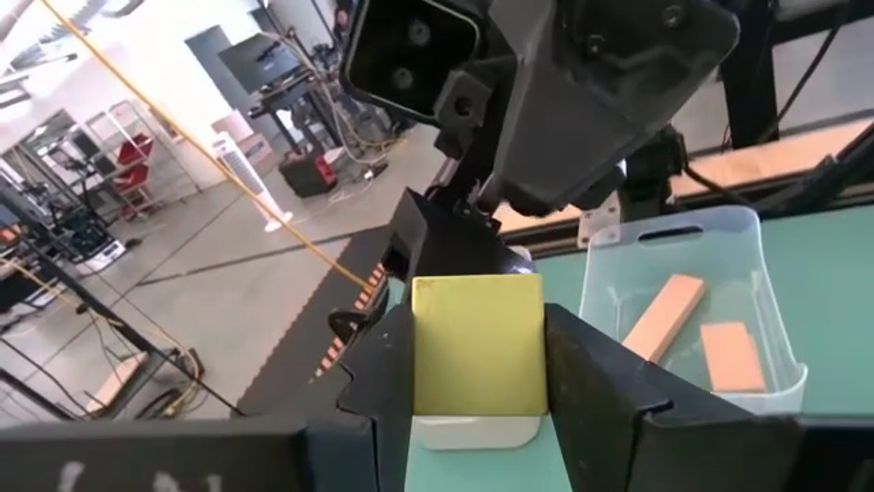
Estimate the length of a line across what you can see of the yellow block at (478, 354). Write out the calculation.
Physical span ≈ 2.7 cm
Endpoints: (477, 276), (480, 416)
Apparent span = √((480 - 477)² + (416 - 276)²) = 140 px
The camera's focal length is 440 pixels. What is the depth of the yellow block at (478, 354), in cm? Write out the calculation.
Distance from the camera = focal length × physical span / apparent span = 440 × 2.7 / 140 = 8.5 cm
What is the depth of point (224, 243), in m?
4.201
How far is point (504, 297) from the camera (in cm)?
8.5
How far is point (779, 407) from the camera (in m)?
0.253
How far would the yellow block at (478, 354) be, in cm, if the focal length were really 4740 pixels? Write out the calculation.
Distance from the camera = focal length × physical span / apparent span = 4740 × 2.7 / 140 = 91.4 cm
